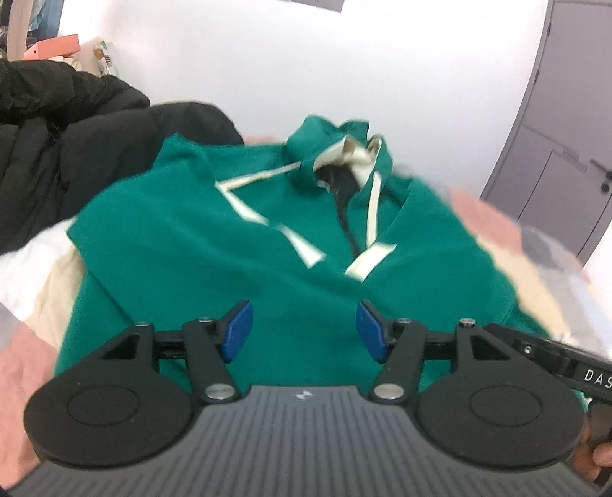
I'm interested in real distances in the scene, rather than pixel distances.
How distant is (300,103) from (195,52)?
2.328ft

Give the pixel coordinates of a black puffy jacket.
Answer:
[57, 145]

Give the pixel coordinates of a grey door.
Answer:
[555,157]

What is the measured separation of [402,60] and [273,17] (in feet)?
2.498

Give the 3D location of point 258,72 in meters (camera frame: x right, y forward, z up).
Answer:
(-0.266, 1.402, 0.934)

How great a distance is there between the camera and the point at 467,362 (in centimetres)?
6.5

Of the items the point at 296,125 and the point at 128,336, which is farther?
the point at 296,125

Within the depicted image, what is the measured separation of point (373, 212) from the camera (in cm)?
45.0

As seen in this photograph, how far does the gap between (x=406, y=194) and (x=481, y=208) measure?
22.8 centimetres

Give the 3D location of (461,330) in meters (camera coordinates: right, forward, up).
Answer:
(0.055, 0.087, -0.032)

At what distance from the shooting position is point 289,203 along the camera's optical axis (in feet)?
1.421

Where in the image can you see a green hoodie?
(214,237)

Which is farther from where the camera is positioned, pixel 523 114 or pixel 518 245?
pixel 523 114

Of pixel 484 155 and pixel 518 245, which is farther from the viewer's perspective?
pixel 484 155

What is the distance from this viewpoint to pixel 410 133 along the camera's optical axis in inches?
62.22

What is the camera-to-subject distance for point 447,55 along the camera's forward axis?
1.280 metres

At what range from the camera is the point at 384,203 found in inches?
19.66

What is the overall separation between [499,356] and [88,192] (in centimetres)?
44.2

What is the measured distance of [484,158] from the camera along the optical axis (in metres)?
1.637

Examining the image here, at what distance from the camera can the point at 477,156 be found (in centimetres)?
163.3
